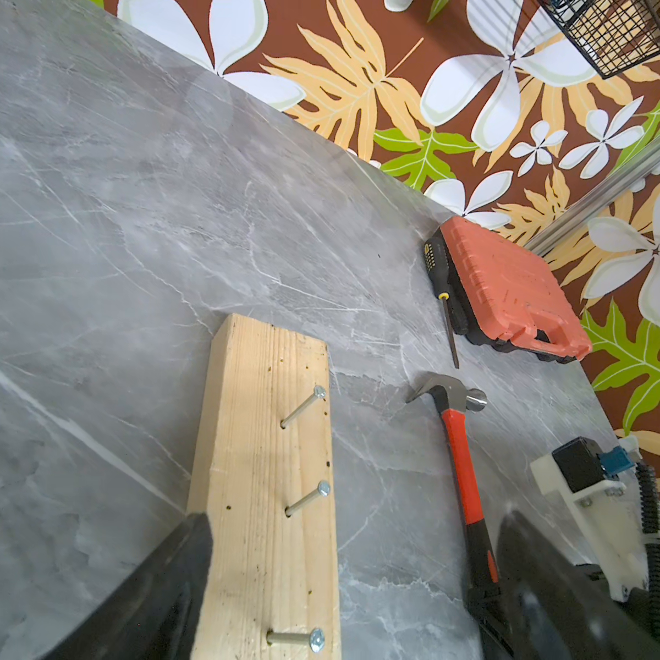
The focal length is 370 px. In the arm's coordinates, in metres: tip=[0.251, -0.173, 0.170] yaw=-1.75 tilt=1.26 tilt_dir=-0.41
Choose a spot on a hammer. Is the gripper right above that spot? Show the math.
Hammer: pixel (455, 397)
Going straight down, the gripper lands at: (176, 603)
Gap right in the image ≈ 0.232 m
Gap up in the image ≈ 0.182 m
Image right, in the arm's axes = (cos(yaw), sin(yaw)) = (cos(-1.75), sin(-1.75)) = (-0.178, -0.984)
Image up, in the arm's axes = (-sin(yaw), cos(yaw)) = (0.984, -0.178)
Move = gap right · image right + gap up · image up = 0.232 · (-0.178, -0.984) + 0.182 · (0.984, -0.178) = (0.138, -0.261) m
Goal = tip + move = (0.251, -0.173) + (0.138, -0.261) = (0.389, -0.434) m
Distance to move = √(0.138² + (-0.261)²) = 0.295 m
Lined up (within 0.02 m)? 0.295 ≥ 0.02, so no
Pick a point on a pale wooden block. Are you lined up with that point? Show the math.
Pale wooden block: pixel (261, 463)
Going straight down, the gripper lands at: (176, 603)
Gap right in the image ≈ 0.019 m
Gap up in the image ≈ 0.061 m
Image right, in the arm's axes = (cos(yaw), sin(yaw)) = (cos(-1.75), sin(-1.75)) = (-0.178, -0.984)
Image up, in the arm's axes = (-sin(yaw), cos(yaw)) = (0.984, -0.178)
Move = gap right · image right + gap up · image up = 0.019 · (-0.178, -0.984) + 0.061 · (0.984, -0.178) = (0.057, -0.030) m
Goal = tip + move = (0.251, -0.173) + (0.057, -0.030) = (0.308, -0.203) m
Distance to move = √(0.057² + (-0.030)²) = 0.064 m
Lined up (within 0.02 m)? 0.064 ≥ 0.02, so no
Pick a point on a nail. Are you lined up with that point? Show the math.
Nail: pixel (319, 390)
Going straight down, the gripper lands at: (176, 603)
Gap right in the image ≈ 0.029 m
Gap up in the image ≈ 0.088 m
Image right, in the arm's axes = (cos(yaw), sin(yaw)) = (cos(-1.75), sin(-1.75)) = (-0.178, -0.984)
Image up, in the arm's axes = (-sin(yaw), cos(yaw)) = (0.984, -0.178)
Move = gap right · image right + gap up · image up = 0.029 · (-0.178, -0.984) + 0.088 · (0.984, -0.178) = (0.081, -0.044) m
Goal = tip + move = (0.251, -0.173) + (0.081, -0.044) = (0.332, -0.217) m
Distance to move = √(0.081² + (-0.044)²) = 0.092 m
Lined up (within 0.02 m)? 0.092 ≥ 0.02, so no
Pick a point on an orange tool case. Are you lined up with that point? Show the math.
Orange tool case: pixel (510, 312)
Going straight down, the gripper lands at: (176, 603)
Gap right in the image ≈ 0.314 m
Gap up in the image ≈ 0.305 m
Image right, in the arm's axes = (cos(yaw), sin(yaw)) = (cos(-1.75), sin(-1.75)) = (-0.178, -0.984)
Image up, in the arm's axes = (-sin(yaw), cos(yaw)) = (0.984, -0.178)
Move = gap right · image right + gap up · image up = 0.314 · (-0.178, -0.984) + 0.305 · (0.984, -0.178) = (0.244, -0.363) m
Goal = tip + move = (0.251, -0.173) + (0.244, -0.363) = (0.495, -0.536) m
Distance to move = √(0.244² + (-0.363)²) = 0.437 m
Lined up (within 0.02 m)? 0.437 ≥ 0.02, so no
